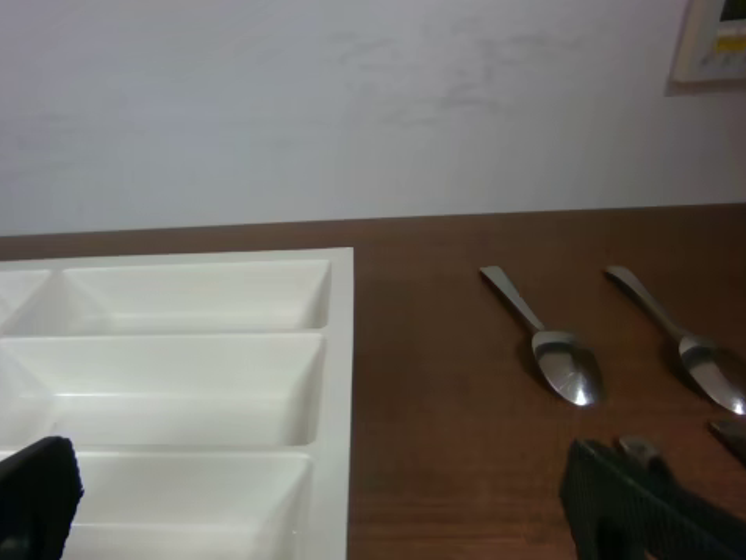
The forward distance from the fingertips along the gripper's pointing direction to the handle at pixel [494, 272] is 37 cm.
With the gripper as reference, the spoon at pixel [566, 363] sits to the right.
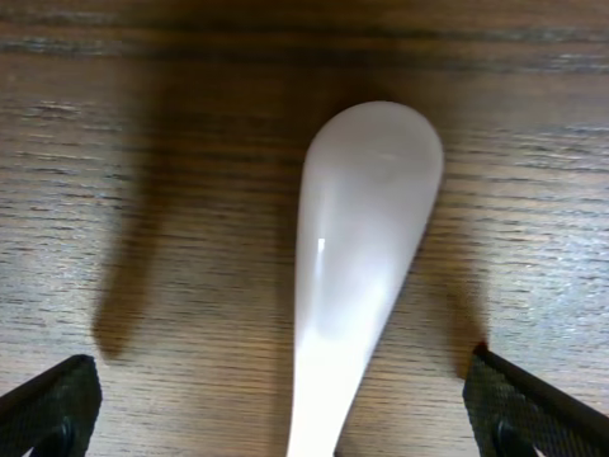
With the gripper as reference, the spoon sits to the right.
